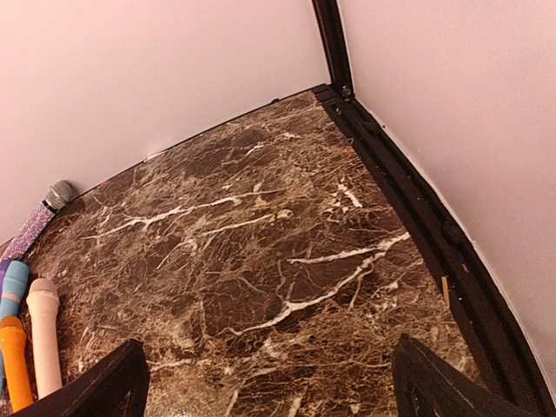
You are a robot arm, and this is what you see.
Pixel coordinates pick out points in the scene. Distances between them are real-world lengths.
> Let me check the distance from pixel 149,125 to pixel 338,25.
34.2 cm
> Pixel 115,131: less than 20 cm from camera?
no
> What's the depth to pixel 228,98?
45.8 cm
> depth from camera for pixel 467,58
17.7 cm
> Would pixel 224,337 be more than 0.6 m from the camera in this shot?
no
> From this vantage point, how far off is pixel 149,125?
45.9 cm
